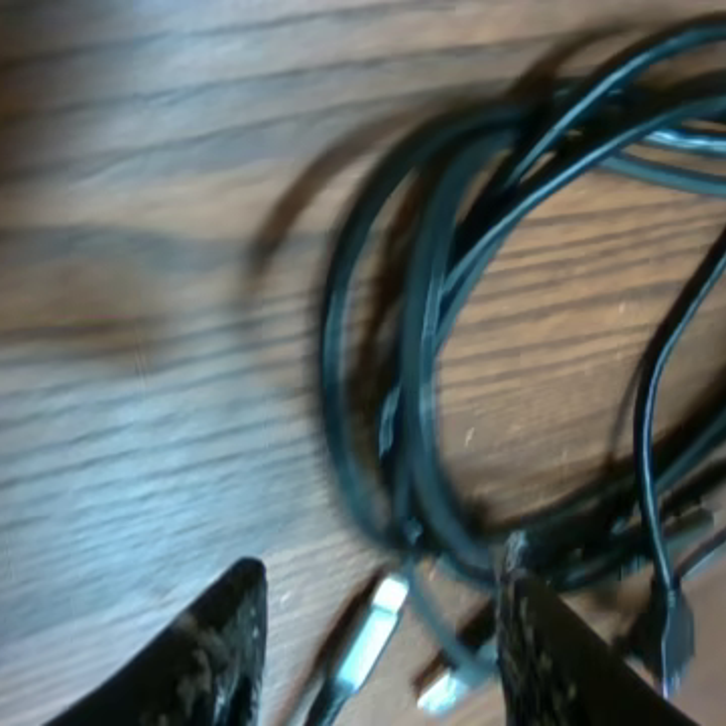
Q1. which way vertically in the image should the gripper go to back away from the silver-tipped plug near (376, 618), down or up?
A1. up

Q2. In the camera's frame, what displacement brings the silver-tipped plug near (376, 618) to where the coil near (414, 364) is? Give left/right, up/down and forward/back.
A2. right by 8 mm, up by 63 mm, back by 36 mm

